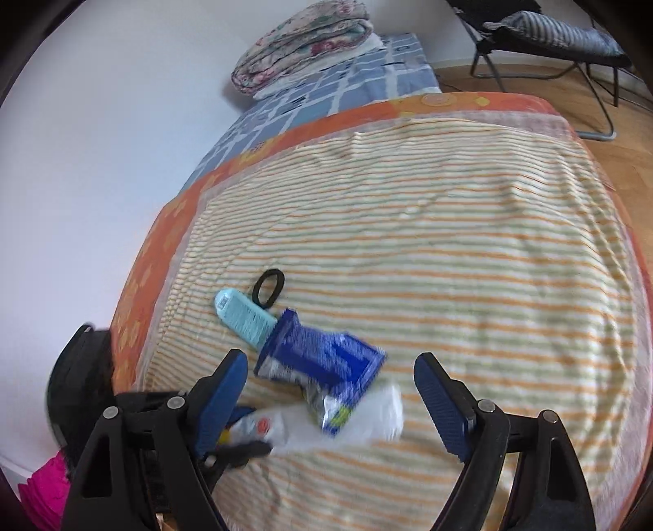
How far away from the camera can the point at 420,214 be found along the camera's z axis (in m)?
0.204

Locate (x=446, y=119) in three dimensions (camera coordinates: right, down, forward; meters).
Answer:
(0.147, -0.204, 0.239)

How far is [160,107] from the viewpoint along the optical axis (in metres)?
0.714

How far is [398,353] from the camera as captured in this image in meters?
0.165

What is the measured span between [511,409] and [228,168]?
2.208 ft

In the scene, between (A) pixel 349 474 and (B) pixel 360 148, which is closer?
(A) pixel 349 474

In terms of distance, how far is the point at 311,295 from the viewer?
220 mm

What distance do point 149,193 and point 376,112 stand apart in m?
0.899

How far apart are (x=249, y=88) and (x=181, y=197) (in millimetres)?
752

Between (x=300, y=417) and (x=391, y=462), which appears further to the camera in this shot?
(x=300, y=417)

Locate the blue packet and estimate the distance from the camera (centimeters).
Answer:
[323,359], 15.8 centimeters

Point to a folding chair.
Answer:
(500, 42)

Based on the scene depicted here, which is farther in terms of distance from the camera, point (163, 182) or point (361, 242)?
point (163, 182)

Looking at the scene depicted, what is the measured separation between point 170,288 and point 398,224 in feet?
1.253

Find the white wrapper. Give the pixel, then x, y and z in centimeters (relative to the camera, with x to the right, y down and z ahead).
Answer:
(367, 420), at (2.4, 8.6, 14.1)

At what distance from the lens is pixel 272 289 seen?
0.793 ft

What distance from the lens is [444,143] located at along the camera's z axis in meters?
0.228

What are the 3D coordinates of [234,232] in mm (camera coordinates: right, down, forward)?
(-133, -72, 331)

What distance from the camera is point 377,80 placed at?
1.568 feet

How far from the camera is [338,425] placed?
141mm
